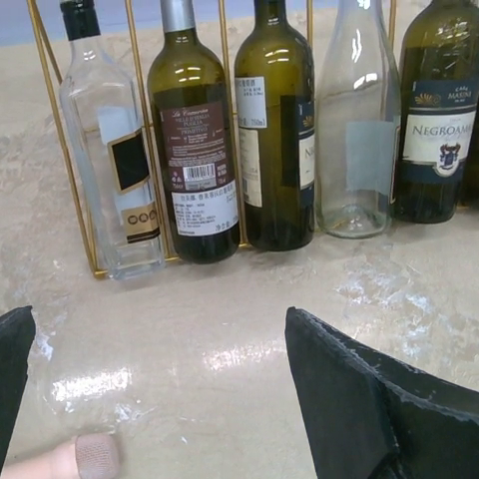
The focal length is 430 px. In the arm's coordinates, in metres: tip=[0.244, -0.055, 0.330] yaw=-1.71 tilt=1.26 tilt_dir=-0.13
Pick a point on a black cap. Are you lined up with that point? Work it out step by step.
Black cap: at (80, 25)
Where the gripper would land, going straight down: (177, 391)
Gap right in the picture ~ -0.078 m
Gap up in the picture ~ 0.272 m
Picture right, in the arm's axes = (cos(yaw), sin(yaw)) = (cos(-1.71), sin(-1.71)) = (-0.139, -0.990)
Picture up, in the arm's axes = (-sin(yaw), cos(yaw)) = (0.990, -0.139)
Move = gap right * picture right + gap up * picture up = -0.078 * (-0.139, -0.990) + 0.272 * (0.990, -0.139) = (0.280, 0.039) m
New position = tip + move = (0.244, -0.055) + (0.280, 0.039) = (0.524, -0.016) m
Distance to move = sqrt(0.280**2 + 0.039**2) = 0.283 m
Lined up (within 0.02 m)? 0.283 >= 0.02, so no
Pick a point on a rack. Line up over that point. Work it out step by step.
Rack: at (42, 39)
Where the gripper would land, going straight down: (177, 391)
Gap right in the picture ~ -0.126 m
Gap up in the picture ~ 0.300 m
Picture right, in the arm's axes = (cos(yaw), sin(yaw)) = (cos(-1.71), sin(-1.71)) = (-0.139, -0.990)
Picture up, in the arm's axes = (-sin(yaw), cos(yaw)) = (0.990, -0.139)
Move = gap right * picture right + gap up * picture up = -0.126 * (-0.139, -0.990) + 0.300 * (0.990, -0.139) = (0.315, 0.083) m
New position = tip + move = (0.244, -0.055) + (0.315, 0.083) = (0.559, 0.028) m
Distance to move = sqrt(0.315**2 + 0.083**2) = 0.326 m
Lined up already (within 0.02 m)? 0.326 >= 0.02, so no
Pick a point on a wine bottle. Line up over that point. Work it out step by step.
Wine bottle: at (189, 94)
Where the gripper would land, going straight down: (177, 391)
Gap right in the picture ~ 0.013 m
Gap up in the picture ~ 0.233 m
Picture right, in the arm's axes = (cos(yaw), sin(yaw)) = (cos(-1.71), sin(-1.71)) = (-0.139, -0.990)
Picture up, in the arm's axes = (-sin(yaw), cos(yaw)) = (0.990, -0.139)
Move = gap right * picture right + gap up * picture up = 0.013 * (-0.139, -0.990) + 0.233 * (0.990, -0.139) = (0.229, -0.045) m
New position = tip + move = (0.244, -0.055) + (0.229, -0.045) = (0.473, -0.100) m
Distance to move = sqrt(0.229**2 + (-0.045)**2) = 0.233 m
Lined up already (within 0.02 m)? 0.233 >= 0.02, so no
